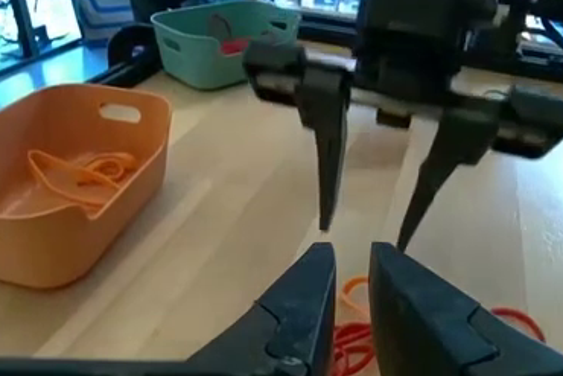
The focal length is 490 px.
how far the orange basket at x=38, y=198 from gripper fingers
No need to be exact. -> 29 centimetres
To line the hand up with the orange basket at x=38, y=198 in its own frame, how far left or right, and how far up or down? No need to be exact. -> 19 centimetres to the left, 7 centimetres down
